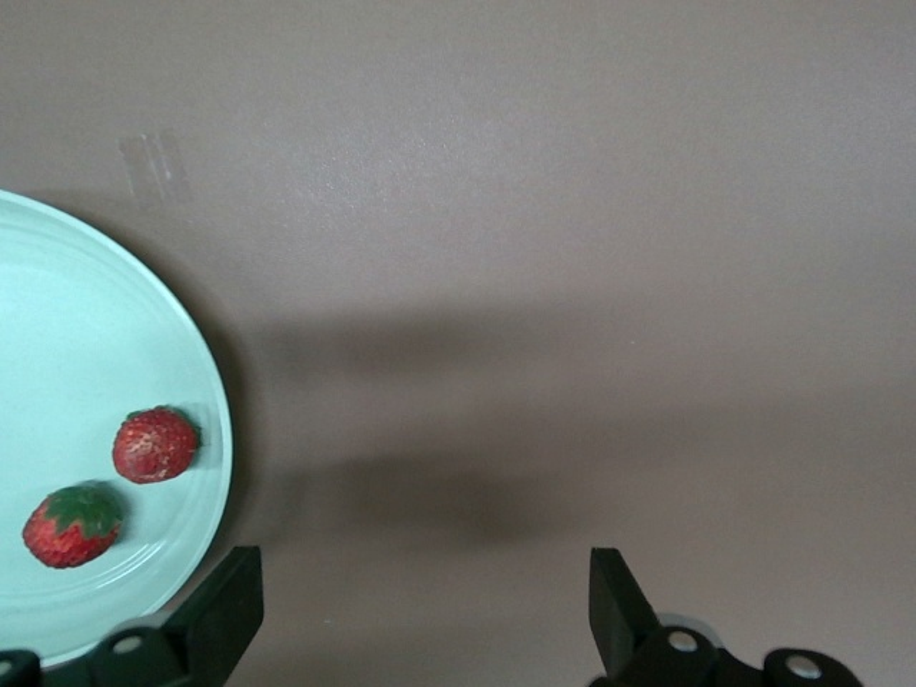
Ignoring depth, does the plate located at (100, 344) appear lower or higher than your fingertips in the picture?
higher
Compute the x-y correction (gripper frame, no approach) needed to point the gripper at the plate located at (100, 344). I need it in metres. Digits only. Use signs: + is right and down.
(-0.142, -0.058)
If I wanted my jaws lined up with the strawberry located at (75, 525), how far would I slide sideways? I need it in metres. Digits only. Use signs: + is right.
-0.145
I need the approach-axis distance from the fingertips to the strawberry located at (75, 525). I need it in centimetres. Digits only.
5.5
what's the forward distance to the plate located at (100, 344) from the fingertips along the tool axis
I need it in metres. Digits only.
0.073
